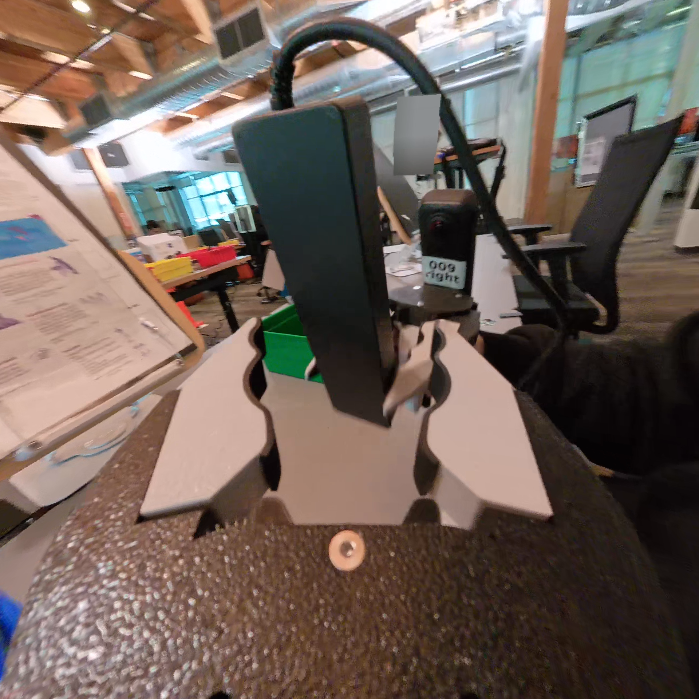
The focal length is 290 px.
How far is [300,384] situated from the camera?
555 millimetres

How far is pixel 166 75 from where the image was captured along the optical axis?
11.831 feet

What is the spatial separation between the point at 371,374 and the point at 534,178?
4.12m

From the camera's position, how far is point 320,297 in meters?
0.14

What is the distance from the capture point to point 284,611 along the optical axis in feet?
0.14

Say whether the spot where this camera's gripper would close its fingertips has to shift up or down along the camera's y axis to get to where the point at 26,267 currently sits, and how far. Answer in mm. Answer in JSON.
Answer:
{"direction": "up", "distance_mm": 97}

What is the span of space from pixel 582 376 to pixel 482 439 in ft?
1.07

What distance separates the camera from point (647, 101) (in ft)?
13.74

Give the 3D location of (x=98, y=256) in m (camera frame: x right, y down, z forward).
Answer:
(-0.403, -0.150, 0.472)

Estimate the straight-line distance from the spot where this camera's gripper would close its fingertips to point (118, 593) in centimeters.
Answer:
12.4

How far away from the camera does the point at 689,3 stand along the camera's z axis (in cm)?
360.5

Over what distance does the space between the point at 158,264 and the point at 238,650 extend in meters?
2.25

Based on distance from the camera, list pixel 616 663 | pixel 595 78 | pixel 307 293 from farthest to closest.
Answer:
1. pixel 595 78
2. pixel 307 293
3. pixel 616 663

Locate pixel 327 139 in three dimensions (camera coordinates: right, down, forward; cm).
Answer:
(-0.7, -7.0, 9.8)

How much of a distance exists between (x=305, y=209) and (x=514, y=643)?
129 millimetres

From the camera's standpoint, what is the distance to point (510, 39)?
171.83 inches

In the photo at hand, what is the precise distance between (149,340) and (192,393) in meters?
0.48

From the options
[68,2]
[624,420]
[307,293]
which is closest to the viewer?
[307,293]

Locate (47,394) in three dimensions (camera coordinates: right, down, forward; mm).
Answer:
(-374, 56, 364)

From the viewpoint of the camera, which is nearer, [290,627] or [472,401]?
[290,627]

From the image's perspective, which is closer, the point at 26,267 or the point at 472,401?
the point at 472,401

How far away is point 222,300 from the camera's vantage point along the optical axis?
100.81 inches

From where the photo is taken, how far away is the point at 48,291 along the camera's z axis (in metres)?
0.41

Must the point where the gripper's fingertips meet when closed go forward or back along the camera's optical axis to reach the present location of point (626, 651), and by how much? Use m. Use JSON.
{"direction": "back", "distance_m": 0.110}

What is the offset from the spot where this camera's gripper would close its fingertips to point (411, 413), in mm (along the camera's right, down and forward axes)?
(91, 108, 275)

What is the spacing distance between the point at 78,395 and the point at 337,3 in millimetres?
4029
